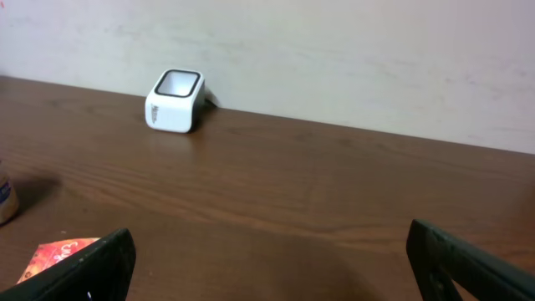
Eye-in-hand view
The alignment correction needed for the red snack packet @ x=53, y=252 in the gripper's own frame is 19 centimetres to the left and 11 centimetres down.
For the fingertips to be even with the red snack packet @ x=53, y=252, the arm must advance 11 centimetres.
